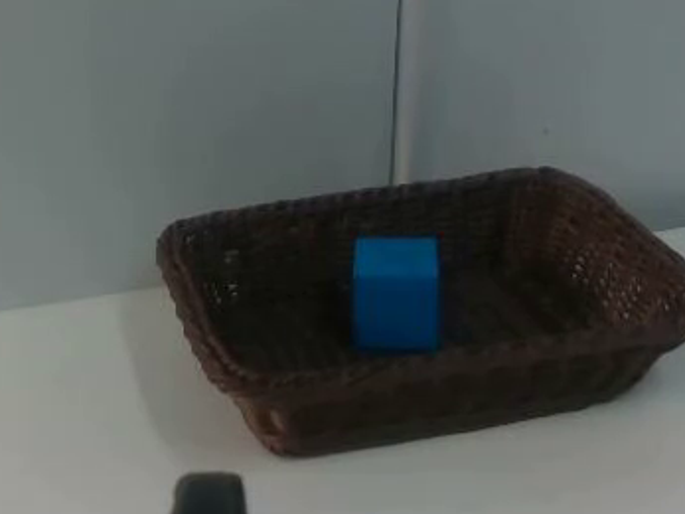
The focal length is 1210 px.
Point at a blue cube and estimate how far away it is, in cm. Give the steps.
Position in the image: (393, 269)
Edge pixels: (354, 294), (439, 294)
Span in the image = 439 − 354 = 85 px
Real span ≈ 4.8 cm
Distance from the camera = focal length × real span / span in the image = 1210 × 4.8 / 85 = 68.3 cm
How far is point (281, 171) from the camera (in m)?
0.810
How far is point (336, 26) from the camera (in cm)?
76.6
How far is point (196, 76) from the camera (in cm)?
76.2
